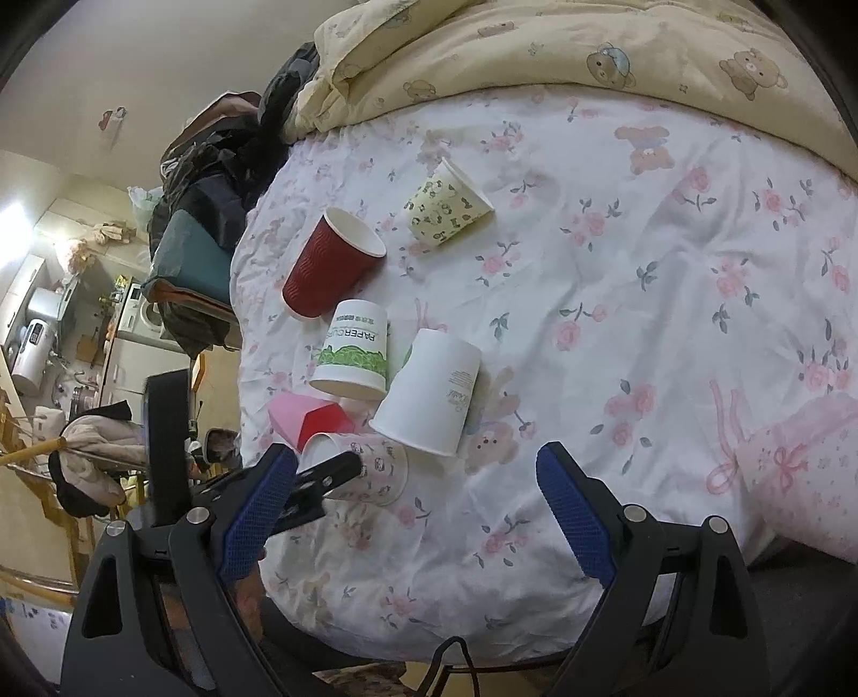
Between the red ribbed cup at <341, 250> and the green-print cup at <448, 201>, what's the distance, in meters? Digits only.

0.123

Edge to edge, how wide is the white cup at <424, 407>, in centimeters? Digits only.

5.6

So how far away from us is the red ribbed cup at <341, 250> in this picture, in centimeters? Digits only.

32.4

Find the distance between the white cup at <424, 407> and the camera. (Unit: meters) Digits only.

0.219

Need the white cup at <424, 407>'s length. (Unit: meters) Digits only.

0.081

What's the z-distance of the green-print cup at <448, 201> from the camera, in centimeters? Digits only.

26.8

